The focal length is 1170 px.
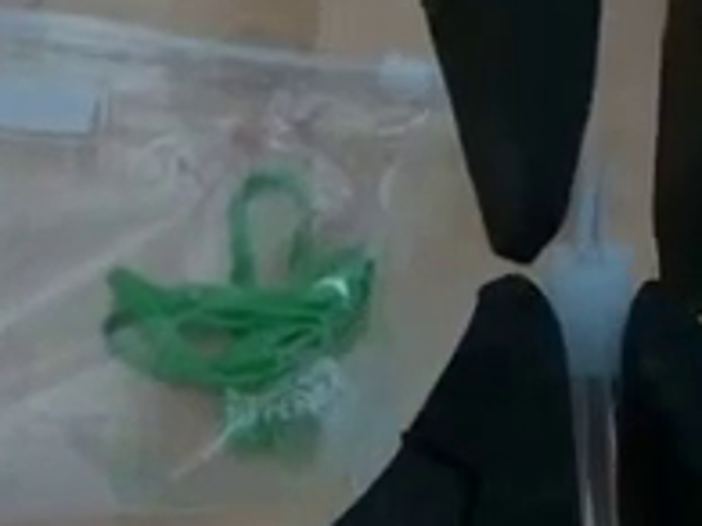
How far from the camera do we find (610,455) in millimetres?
89

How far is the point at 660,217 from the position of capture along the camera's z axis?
127 mm

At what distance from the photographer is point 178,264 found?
328 mm

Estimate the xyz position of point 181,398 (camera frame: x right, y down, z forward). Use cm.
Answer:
(-4.3, 3.4, 31.5)

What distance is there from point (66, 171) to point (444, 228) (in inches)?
4.24

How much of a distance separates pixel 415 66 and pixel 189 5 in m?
0.072

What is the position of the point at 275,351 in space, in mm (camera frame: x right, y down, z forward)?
(-19, 23, 317)

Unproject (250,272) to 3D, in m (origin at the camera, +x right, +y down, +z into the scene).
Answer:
(-0.027, 0.002, 0.328)

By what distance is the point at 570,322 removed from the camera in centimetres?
9.6

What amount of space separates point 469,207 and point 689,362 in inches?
10.22

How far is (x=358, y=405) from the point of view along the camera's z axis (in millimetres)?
318

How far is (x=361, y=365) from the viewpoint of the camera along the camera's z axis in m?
0.322

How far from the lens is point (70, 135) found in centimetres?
33.9

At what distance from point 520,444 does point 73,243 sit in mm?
267

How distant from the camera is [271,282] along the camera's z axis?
0.328m

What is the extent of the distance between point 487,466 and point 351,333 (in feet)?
0.833

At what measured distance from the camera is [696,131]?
5.02 inches
